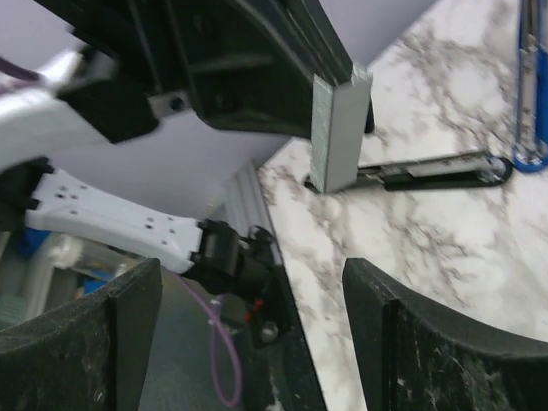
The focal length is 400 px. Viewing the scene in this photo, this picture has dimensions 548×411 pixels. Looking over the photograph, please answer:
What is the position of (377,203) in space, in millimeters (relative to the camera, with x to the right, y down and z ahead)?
(139, -3, 529)

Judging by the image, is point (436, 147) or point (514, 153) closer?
point (514, 153)

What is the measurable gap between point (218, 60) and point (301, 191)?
0.513m

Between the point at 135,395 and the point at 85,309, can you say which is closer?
the point at 85,309

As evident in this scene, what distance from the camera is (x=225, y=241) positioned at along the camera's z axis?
0.528 metres

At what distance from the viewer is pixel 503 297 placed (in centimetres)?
36.8

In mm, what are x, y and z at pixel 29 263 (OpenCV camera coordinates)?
(-1497, 355, 2369)

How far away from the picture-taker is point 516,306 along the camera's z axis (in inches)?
14.07

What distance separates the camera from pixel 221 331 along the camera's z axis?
62.2cm

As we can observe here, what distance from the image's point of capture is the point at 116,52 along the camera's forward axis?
0.239 meters

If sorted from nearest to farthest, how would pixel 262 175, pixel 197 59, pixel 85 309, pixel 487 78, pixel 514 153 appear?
pixel 85 309 < pixel 197 59 < pixel 514 153 < pixel 487 78 < pixel 262 175

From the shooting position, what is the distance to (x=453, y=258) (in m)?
0.421

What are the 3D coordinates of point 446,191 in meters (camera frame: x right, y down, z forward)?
(0.203, -0.016, 0.464)

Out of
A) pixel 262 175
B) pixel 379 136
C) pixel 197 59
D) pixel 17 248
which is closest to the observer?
pixel 197 59

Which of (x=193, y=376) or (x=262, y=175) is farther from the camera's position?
(x=262, y=175)

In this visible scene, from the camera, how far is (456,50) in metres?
0.553

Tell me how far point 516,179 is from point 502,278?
4.28 inches

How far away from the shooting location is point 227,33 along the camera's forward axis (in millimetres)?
137

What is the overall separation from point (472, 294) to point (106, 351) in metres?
0.384

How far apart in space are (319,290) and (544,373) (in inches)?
19.47

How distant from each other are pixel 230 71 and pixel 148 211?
37.4 centimetres

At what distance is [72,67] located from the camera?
28.4cm

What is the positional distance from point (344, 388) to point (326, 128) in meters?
0.409
